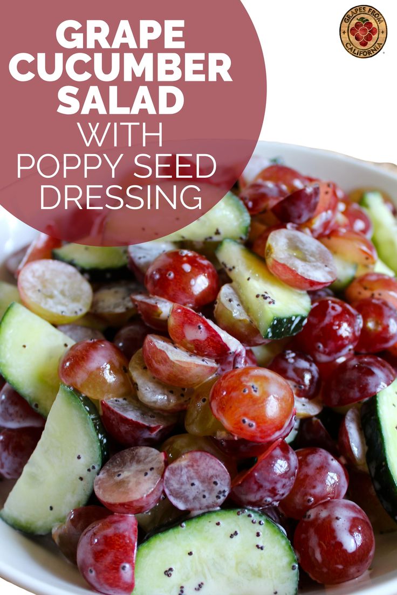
Can you estimate how long the halved grape at x=202, y=335 is? Answer in a sentence.
Answer: The longest visible dimension of the halved grape at x=202, y=335 is 2 centimetres.
Would you mind estimating how wide the red grape at x=334, y=542 is? Answer in a sentence.
Answer: Edge to edge, the red grape at x=334, y=542 spans 2 centimetres.
